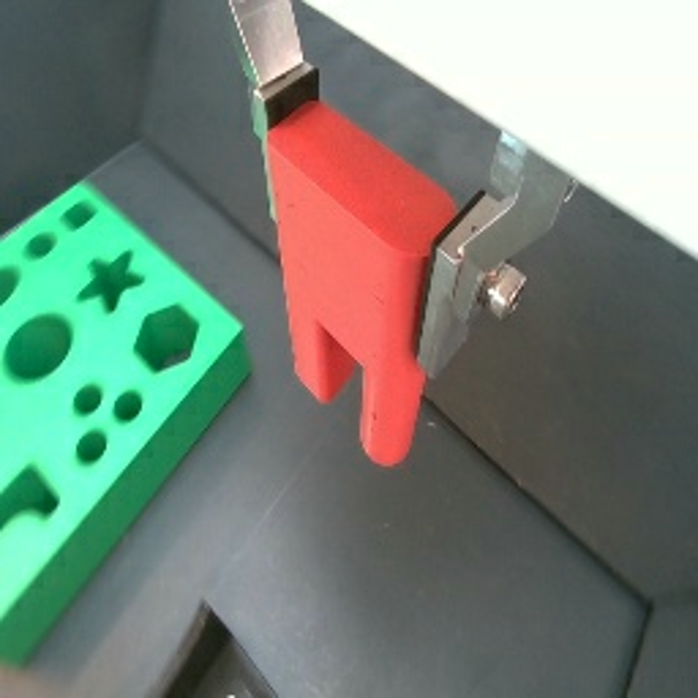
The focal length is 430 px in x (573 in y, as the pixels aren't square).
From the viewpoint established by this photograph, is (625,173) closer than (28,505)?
Yes

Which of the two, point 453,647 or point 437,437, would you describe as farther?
point 437,437

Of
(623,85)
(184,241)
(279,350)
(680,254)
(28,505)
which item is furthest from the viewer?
(184,241)

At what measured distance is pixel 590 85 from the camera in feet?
0.201

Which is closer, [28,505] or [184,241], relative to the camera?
[28,505]

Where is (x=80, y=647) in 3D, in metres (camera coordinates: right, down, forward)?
(-0.180, 0.155, 0.291)

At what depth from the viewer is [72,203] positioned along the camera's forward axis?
413 mm

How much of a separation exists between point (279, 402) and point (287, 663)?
0.156 meters

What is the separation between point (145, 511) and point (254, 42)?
29.4 centimetres

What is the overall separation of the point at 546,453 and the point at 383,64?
28.2 centimetres

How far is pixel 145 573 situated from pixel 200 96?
0.379 meters

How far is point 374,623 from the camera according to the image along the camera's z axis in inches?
11.91

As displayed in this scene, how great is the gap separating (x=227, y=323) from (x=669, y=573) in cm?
35.6

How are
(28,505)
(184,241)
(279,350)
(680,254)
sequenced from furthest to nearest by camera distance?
1. (184,241)
2. (279,350)
3. (28,505)
4. (680,254)

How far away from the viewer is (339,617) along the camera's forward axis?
30.4 cm

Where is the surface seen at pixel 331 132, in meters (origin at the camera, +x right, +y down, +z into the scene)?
(-0.003, -0.051, 0.134)

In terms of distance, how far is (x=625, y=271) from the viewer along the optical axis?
0.297 m

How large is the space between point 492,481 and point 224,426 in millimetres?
228

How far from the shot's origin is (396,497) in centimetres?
34.3

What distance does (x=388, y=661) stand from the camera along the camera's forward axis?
292 mm

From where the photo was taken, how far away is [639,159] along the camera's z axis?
6.1cm

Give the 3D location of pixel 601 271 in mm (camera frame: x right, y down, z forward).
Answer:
(188, -42, 304)

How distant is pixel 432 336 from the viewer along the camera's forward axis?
12.5cm
